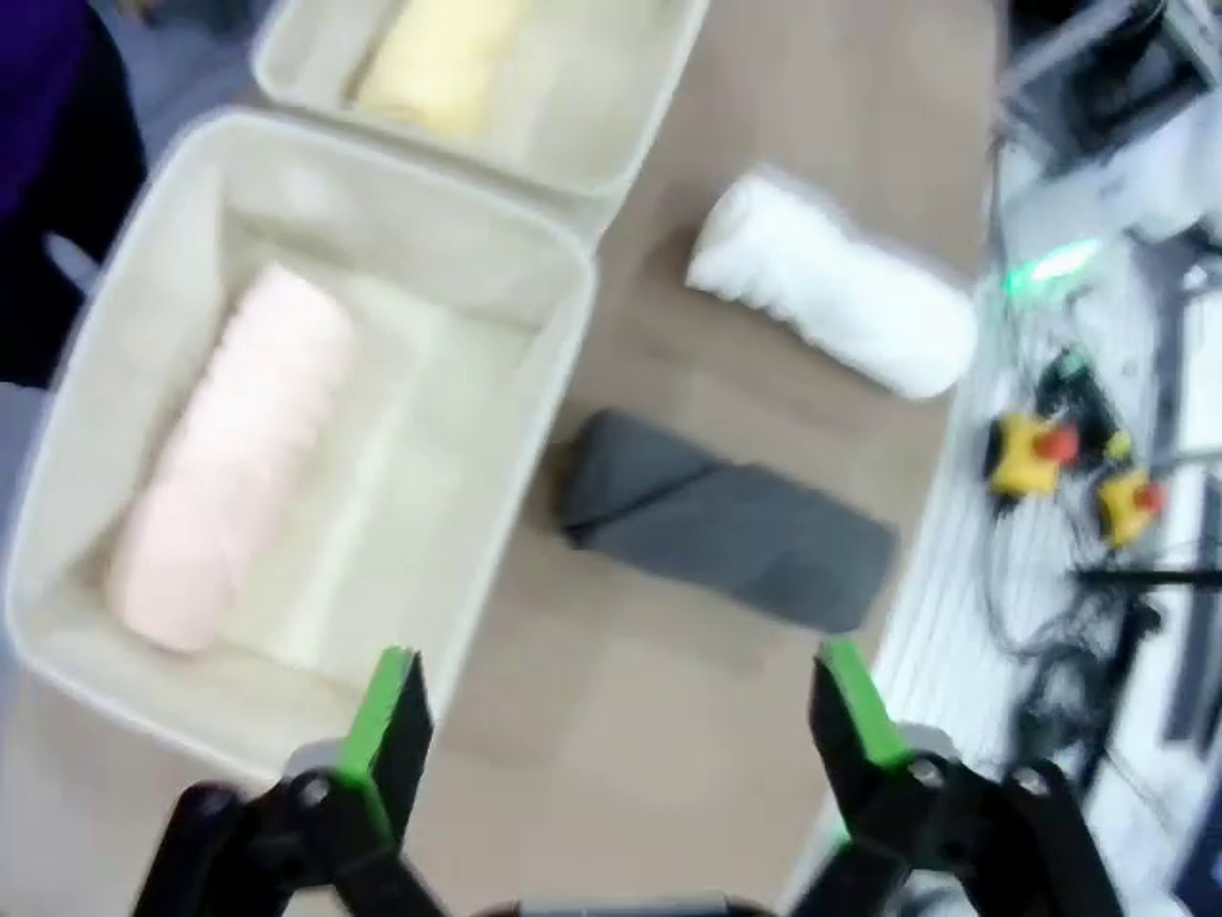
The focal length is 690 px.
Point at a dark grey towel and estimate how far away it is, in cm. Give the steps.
Location: (652, 501)
Endpoints: (703, 585), (746, 466)
Apparent size = √((746 - 703)² + (585 - 466)²) = 127 px
Physical size ≈ 7.4 cm
Depth = focal length × physical size / apparent size = 690 × 7.4 / 127 = 40.2 cm
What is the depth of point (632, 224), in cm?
45.5
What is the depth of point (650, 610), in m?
0.45
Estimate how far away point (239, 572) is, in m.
0.33
